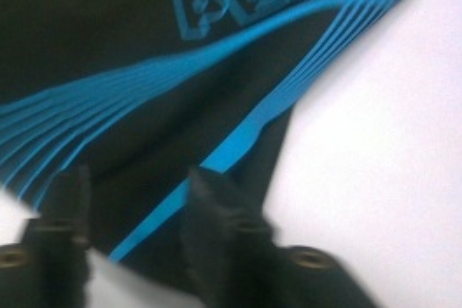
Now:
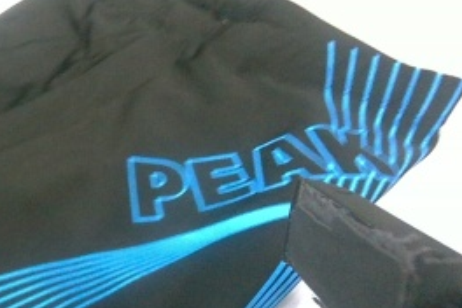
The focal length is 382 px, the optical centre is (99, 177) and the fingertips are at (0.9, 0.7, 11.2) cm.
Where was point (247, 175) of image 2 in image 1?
out of view
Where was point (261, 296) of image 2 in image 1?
[305, 63]
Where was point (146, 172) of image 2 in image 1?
[189, 1]
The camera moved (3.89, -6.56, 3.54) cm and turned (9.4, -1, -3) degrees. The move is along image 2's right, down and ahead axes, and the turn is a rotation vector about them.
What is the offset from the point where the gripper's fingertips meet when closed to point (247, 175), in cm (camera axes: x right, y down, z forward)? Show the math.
In image 1: out of view, so can't triangulate
Estimated depth ~ 20.5 cm
Right of the camera = (x - centre x) * depth / focal length = (247 - 99) * 20.5 / 382 = 7.9 cm
Down from the camera = (y - centre y) * depth / focal length = (175 - 177) * 20.5 / 382 = -0.1 cm
Offset = (right, down, depth) - fingertips = (7.9, -0.1, 20.5) - (0.9, 0.7, 11.2) = (7.0, -0.8, 9.3) cm
Between the fingers? no
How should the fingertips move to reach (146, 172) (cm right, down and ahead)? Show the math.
In image 1: (189, 1)
Lens distortion: small
Corrected for the turn = (189, 1) rotated by (-9.4, 1, 3) degrees = (198, 76)
Parallax in y = 76 - 172 = -96 px
Pixels from centre = 76 - 177 = -101 px
Depth = (focal length * move down - pixels from centre * move ahead) / parallax = (382 * (-6.56) - (-101) * 3.54) / (-96) = (-2505.92 - (-357.54)) / (-96) = -2148.38 / (-96) = 22.4 cm
Right of the camera = (x - centre x) * depth / focal length = (146 - 99) * 22.4 / 382 = 2.8 cm
Down from the camera = (y - centre y) * depth / focal length = (172 - 177) * 22.4 / 382 = -0.3 cm
Offset = (right, down, depth) - fingertips = (2.8, -0.3, 22.4) - (0.9, 0.7, 11.2) = (1.9, -1.0, 11.2) cm
Between the fingers? no
